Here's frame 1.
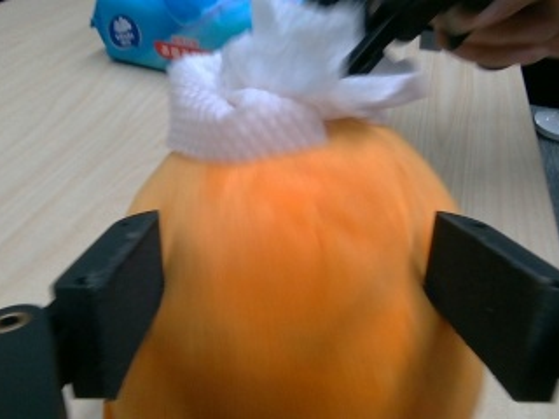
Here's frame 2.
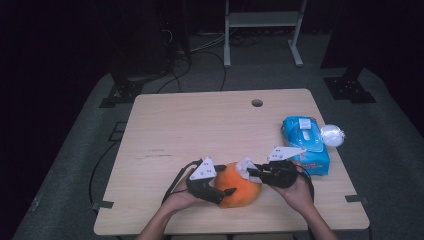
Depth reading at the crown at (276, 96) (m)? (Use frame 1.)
0.112 m
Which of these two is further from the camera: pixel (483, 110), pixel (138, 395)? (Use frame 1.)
pixel (483, 110)
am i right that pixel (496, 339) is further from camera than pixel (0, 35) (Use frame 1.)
no
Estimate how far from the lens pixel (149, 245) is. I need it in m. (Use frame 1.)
0.084 m
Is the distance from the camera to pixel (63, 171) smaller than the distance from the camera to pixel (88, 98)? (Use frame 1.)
yes
